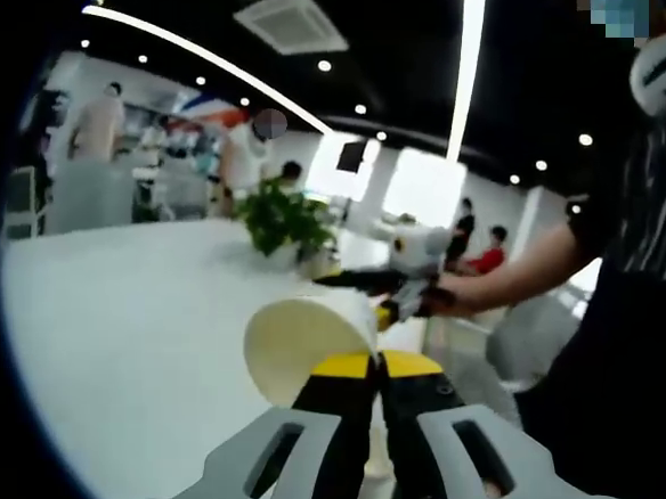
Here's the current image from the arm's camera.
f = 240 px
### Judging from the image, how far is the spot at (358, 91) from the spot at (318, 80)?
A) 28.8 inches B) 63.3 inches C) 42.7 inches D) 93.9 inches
A

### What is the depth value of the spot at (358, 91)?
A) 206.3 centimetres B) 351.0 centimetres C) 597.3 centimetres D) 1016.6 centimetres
B

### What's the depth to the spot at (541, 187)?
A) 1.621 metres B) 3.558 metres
B

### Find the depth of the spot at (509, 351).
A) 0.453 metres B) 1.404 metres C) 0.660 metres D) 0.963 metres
D

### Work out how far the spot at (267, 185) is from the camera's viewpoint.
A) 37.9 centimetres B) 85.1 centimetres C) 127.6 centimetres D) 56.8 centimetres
B

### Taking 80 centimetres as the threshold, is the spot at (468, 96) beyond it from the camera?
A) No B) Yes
B

